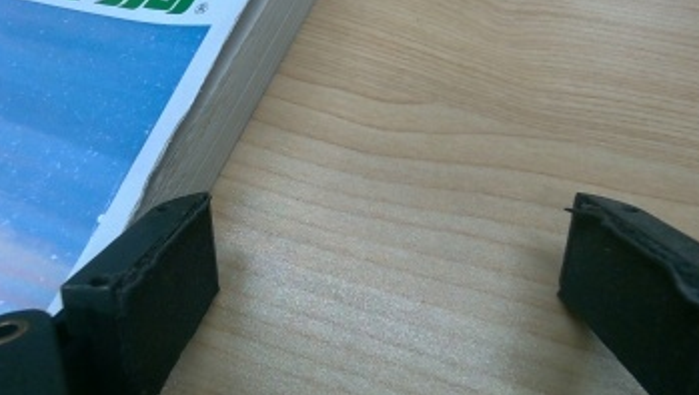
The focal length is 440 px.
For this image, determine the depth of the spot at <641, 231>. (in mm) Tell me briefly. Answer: The depth of the spot at <641, 231> is 69 millimeters.
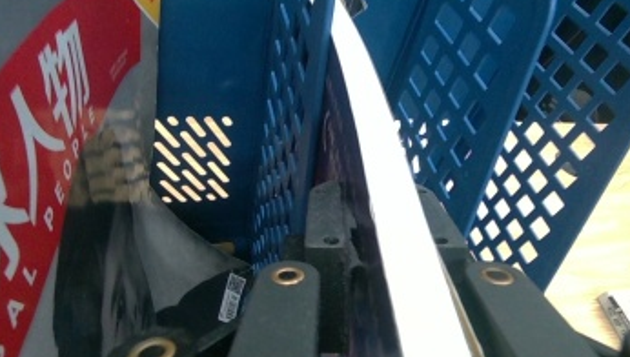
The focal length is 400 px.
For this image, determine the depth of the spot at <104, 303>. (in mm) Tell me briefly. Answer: The depth of the spot at <104, 303> is 153 millimeters.
